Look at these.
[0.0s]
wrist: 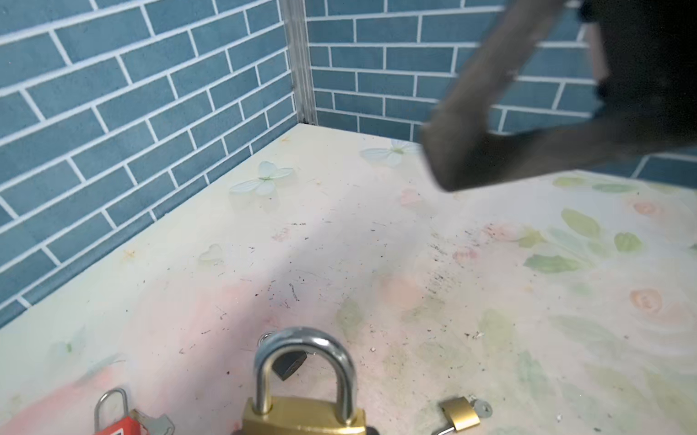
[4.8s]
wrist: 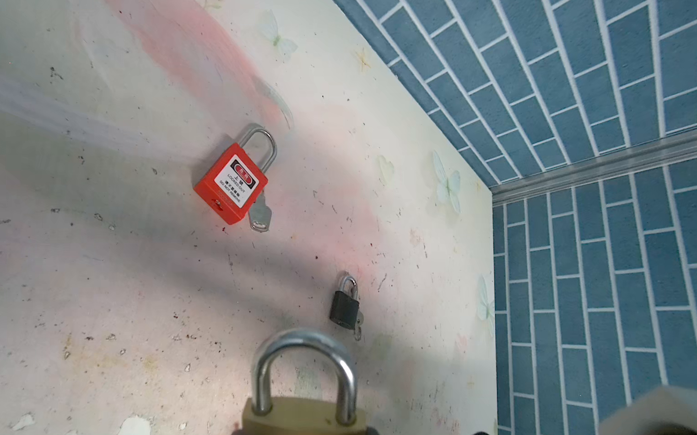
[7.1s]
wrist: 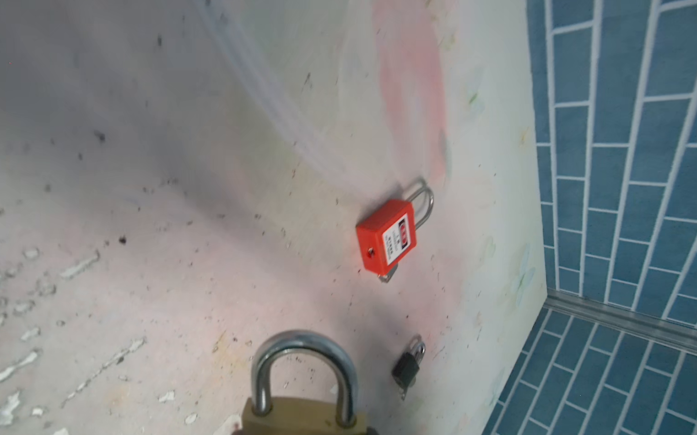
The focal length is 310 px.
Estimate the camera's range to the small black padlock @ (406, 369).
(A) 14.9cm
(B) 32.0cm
B
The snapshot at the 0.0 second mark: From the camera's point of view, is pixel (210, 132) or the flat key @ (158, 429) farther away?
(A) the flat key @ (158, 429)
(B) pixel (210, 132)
B
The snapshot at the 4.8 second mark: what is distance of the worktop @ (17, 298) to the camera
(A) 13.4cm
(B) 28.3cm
A
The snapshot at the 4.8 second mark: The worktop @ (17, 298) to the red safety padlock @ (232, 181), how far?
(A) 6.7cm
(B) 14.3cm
B
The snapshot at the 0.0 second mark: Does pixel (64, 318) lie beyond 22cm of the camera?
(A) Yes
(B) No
A
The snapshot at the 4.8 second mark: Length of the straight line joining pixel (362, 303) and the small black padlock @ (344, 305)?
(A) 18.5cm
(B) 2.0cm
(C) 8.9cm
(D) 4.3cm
D
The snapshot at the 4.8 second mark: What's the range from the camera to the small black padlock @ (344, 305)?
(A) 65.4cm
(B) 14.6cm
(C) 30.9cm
C
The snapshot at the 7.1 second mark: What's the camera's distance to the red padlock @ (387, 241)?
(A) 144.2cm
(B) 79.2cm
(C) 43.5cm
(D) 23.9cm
D
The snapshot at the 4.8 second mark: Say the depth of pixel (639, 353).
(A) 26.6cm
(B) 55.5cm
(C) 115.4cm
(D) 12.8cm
B
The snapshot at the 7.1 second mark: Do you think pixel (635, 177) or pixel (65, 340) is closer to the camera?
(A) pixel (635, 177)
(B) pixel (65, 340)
B
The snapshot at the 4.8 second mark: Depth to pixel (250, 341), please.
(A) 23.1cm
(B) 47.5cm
A
